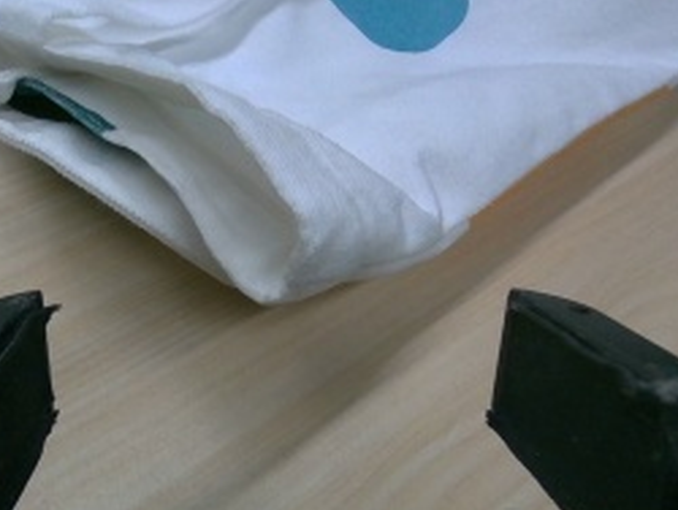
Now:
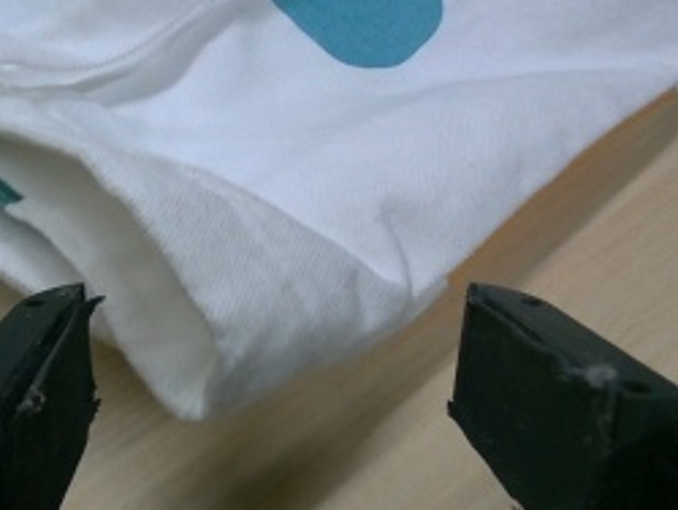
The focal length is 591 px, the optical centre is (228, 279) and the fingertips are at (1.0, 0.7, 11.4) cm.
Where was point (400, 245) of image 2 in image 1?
[433, 188]
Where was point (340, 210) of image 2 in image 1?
[385, 156]
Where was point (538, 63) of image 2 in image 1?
[549, 56]
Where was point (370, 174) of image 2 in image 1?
[408, 131]
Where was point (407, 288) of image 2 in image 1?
[439, 222]
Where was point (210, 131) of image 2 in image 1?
[265, 93]
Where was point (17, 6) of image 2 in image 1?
out of view
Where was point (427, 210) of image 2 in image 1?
[456, 162]
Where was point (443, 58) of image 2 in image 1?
[467, 47]
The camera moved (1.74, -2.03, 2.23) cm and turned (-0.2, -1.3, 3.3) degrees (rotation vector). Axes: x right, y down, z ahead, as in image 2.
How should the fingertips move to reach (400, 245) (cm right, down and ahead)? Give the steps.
Same point in image 1: (433, 188)
Lens distortion: small
Corrected for the turn = (433, 188) rotated by (0.2, 1.3, -3.3) degrees = (443, 173)
Shift in y = 173 - 245 = -72 px
Pixels from centre = 173 - 279 = -106 px
Depth = (focal length * move down - pixels from centre * move ahead) / shift = (591 * (-2.03) - (-106) * 2.23) / (-72) = (-1199.73 - (-236.38)) / (-72) = -963.35 / (-72) = 13.4 cm
Right of the camera = (x - centre x) * depth / focal length = (400 - 228) * 13.4 / 591 = 3.9 cm
Down from the camera = (y - centre y) * depth / focal length = (245 - 279) * 13.4 / 591 = -0.8 cm
From the fingertips = (right, down, depth) - fingertips = (3.9, -0.8, 13.4) - (1.0, 0.7, 11.4) = (2.9, -1.5, 2.0) cm
Between the fingers? no
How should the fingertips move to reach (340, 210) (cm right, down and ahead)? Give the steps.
Same point in image 1: (385, 156)
Lens distortion: small
Corrected for the turn = (385, 156) rotated by (0.2, 1.3, -3.3) degrees = (392, 144)
Shift in y = 144 - 210 = -66 px
Pixels from centre = 144 - 279 = -135 px
Depth = (focal length * move down - pixels from centre * move ahead) / shift = (591 * (-2.03) - (-135) * 2.23) / (-66) = (-1199.73 - (-301.05)) / (-66) = -898.68 / (-66) = 13.6 cm
Right of the camera = (x - centre x) * depth / focal length = (340 - 228) * 13.6 / 591 = 2.6 cm
Down from the camera = (y - centre y) * depth / focal length = (210 - 279) * 13.6 / 591 = -1.6 cm
From the fingertips = (right, down, depth) - fingertips = (2.6, -1.6, 13.6) - (1.0, 0.7, 11.4) = (1.6, -2.3, 2.2) cm
Between the fingers? no
